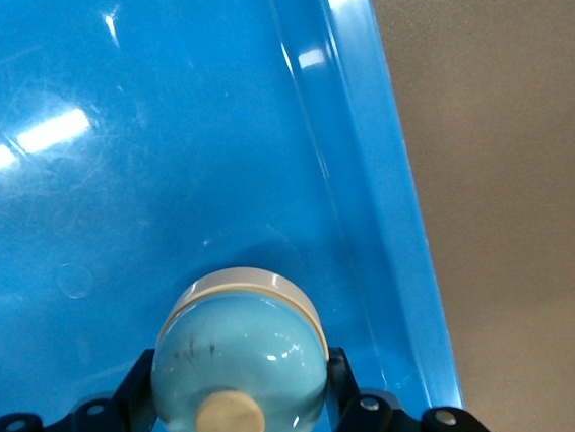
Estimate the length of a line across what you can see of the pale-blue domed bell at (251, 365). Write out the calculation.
Physical span ~ 5.5 cm
Endpoints: (152, 365), (327, 365)
Span in the image = 327 - 152 = 175 px
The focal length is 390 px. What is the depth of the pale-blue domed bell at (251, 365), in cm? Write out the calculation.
Distance from the camera = focal length * physical span / span in the image = 390 * 5.5 / 175 = 12.3 cm
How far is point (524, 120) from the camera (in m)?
0.155
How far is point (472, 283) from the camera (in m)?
0.176
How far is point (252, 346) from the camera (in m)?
0.115
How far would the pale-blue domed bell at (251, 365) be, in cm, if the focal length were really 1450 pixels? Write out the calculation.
Distance from the camera = focal length * physical span / span in the image = 1450 * 5.5 / 175 = 45.6 cm
